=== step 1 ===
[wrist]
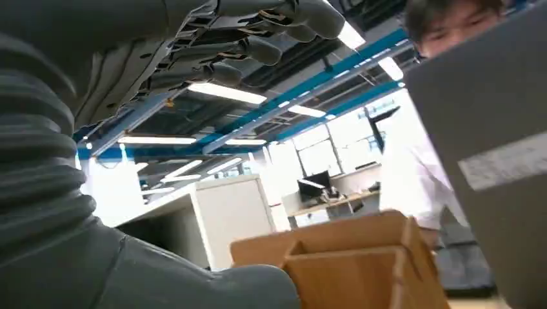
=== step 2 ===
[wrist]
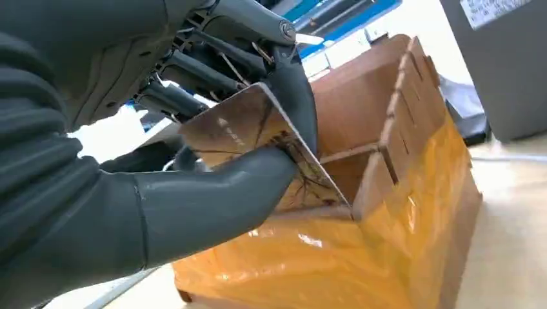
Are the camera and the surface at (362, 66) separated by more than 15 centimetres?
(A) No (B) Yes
B

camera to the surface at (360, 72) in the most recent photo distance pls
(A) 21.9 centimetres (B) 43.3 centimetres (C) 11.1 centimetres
A

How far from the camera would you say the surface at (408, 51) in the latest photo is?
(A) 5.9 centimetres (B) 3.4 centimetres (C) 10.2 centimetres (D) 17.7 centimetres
D

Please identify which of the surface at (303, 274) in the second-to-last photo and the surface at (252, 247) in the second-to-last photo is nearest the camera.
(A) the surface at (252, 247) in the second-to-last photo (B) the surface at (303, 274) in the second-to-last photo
B

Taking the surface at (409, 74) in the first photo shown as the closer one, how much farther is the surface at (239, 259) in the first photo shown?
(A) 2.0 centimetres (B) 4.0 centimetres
B

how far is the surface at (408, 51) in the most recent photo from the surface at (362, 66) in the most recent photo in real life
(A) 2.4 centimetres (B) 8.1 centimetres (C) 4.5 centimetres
C

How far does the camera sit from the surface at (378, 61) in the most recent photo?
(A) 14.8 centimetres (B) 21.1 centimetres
B

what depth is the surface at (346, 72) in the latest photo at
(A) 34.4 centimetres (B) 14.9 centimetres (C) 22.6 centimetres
C

